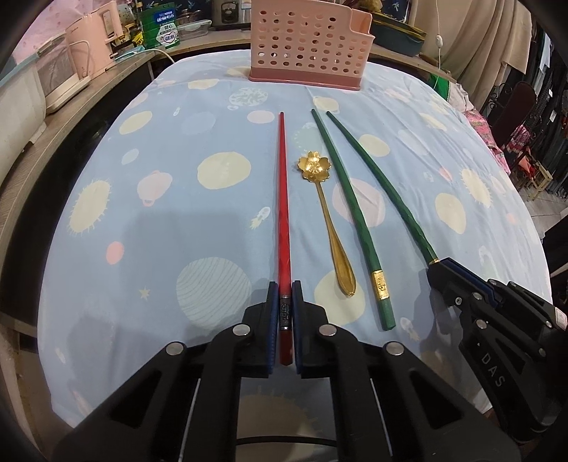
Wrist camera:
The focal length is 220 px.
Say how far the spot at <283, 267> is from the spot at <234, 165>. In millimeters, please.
roughly 102 mm
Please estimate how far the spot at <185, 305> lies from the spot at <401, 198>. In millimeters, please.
roughly 191 mm
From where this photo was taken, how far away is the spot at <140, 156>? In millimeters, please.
roughly 186 mm
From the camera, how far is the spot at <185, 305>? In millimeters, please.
roughly 122 mm
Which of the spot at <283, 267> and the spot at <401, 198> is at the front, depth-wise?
the spot at <283, 267>
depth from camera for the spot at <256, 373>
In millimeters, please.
roughly 61 mm
